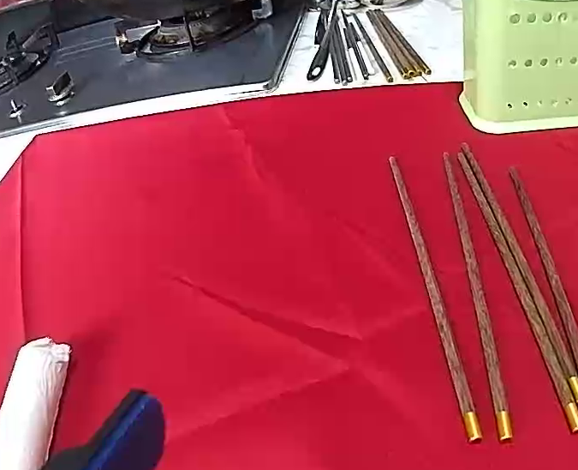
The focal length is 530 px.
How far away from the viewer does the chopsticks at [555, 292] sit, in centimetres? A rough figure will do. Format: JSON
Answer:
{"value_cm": 29}
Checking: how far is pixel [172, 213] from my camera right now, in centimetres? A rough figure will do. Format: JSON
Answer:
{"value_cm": 43}
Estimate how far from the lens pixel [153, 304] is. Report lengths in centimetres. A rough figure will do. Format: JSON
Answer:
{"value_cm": 36}
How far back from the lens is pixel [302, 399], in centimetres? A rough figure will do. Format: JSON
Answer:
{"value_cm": 28}
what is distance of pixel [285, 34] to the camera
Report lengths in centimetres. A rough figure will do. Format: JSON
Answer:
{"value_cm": 68}
